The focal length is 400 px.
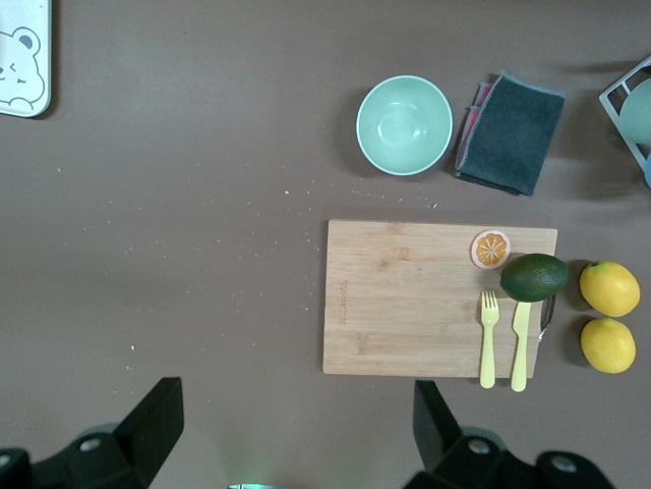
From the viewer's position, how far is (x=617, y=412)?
0.632 meters

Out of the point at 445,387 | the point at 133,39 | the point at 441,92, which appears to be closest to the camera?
the point at 441,92

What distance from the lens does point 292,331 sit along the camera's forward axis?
602mm

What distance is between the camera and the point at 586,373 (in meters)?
0.618

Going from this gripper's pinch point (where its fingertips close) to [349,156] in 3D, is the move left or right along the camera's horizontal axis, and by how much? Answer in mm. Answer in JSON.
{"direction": "right", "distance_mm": 40}

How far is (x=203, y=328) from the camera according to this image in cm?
60.1

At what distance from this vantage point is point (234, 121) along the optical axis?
536 mm

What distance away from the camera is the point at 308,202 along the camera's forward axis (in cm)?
56.0

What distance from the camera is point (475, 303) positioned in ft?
1.896

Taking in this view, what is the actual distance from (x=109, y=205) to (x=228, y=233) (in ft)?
0.572

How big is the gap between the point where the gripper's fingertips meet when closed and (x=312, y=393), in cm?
49.2

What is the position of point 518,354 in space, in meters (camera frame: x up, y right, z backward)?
(-0.163, 0.288, -0.593)

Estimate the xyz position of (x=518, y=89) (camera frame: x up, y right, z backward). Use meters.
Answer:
(0.207, 0.250, -0.514)

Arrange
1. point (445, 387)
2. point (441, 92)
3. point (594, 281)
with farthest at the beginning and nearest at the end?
point (445, 387) > point (594, 281) > point (441, 92)

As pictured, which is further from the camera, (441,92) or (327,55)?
(327,55)

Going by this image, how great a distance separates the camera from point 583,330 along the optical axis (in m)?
0.588

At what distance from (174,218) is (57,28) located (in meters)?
0.284

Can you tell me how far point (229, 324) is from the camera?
23.60 inches

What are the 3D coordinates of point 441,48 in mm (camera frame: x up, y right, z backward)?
(261, 151, -517)

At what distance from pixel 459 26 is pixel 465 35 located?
0.043 ft

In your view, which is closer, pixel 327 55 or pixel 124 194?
pixel 327 55

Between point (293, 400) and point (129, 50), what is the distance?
1.830 ft

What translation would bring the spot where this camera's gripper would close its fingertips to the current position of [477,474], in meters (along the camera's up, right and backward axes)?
(0.005, 0.047, 0.070)

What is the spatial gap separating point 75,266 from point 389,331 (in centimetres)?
47.6

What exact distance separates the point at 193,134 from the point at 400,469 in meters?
0.619

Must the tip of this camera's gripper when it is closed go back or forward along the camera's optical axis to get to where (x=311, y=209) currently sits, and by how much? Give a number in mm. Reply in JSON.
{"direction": "forward", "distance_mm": 398}

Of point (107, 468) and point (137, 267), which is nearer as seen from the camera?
point (107, 468)
